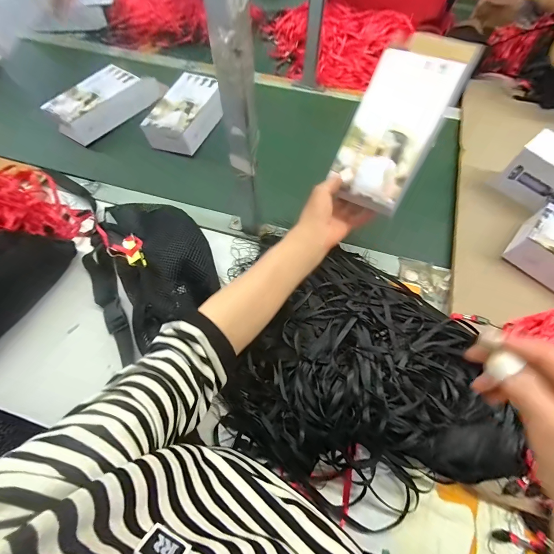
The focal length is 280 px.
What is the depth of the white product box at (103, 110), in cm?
61.5
